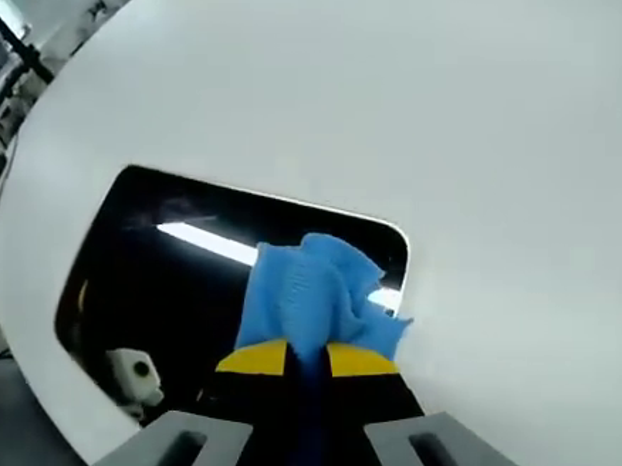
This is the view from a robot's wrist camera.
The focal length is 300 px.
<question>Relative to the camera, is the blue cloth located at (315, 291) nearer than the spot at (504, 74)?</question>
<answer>Yes.</answer>
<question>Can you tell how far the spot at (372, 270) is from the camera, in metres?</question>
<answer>The depth is 0.134 metres.</answer>
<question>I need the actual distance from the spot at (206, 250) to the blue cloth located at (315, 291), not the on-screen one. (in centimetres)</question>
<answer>Around 8.4 centimetres, point to point.</answer>
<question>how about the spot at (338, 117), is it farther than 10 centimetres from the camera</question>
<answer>Yes.</answer>
